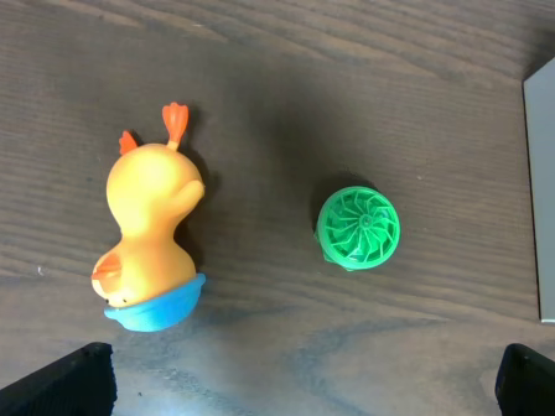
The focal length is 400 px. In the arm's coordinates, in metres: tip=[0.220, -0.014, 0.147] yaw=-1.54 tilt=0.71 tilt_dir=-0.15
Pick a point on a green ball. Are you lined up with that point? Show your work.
Green ball: at (359, 230)
Spot straight below the gripper: (258, 337)
Error right in the picture ≈ 0.057 m
Error up in the picture ≈ 0.063 m
Picture right, in the arm's axes = (cos(yaw), sin(yaw)) = (cos(-1.54), sin(-1.54)) = (0.031, -1.000)
Picture up, in the arm's axes = (-sin(yaw), cos(yaw)) = (1.000, 0.031)
Move = error right · picture right + error up · picture up = 0.057 · (0.031, -1.000) + 0.063 · (1.000, 0.031) = (0.065, -0.055) m
New position = tip + move = (0.220, -0.014) + (0.065, -0.055) = (0.285, -0.069) m
Length of the move = √(0.065² + (-0.055)²) = 0.085 m
Lined up (within 0.02 m)? 0.085 ≥ 0.02, so no
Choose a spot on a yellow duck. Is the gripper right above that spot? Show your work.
Yellow duck: at (155, 186)
Spot straight below the gripper: (258, 337)
Error right in the picture ≈ -0.061 m
Error up in the picture ≈ 0.080 m
Picture right, in the arm's axes = (cos(yaw), sin(yaw)) = (cos(-1.54), sin(-1.54)) = (0.031, -1.000)
Picture up, in the arm's axes = (-sin(yaw), cos(yaw)) = (1.000, 0.031)
Move = error right · picture right + error up · picture up = -0.061 · (0.031, -1.000) + 0.080 · (1.000, 0.031) = (0.078, 0.063) m
New position = tip + move = (0.220, -0.014) + (0.078, 0.063) = (0.298, 0.049) m
Length of the move = √(0.078² + 0.063²) = 0.100 m
Lined up (within 0.02 m)? 0.100 ≥ 0.02, so no
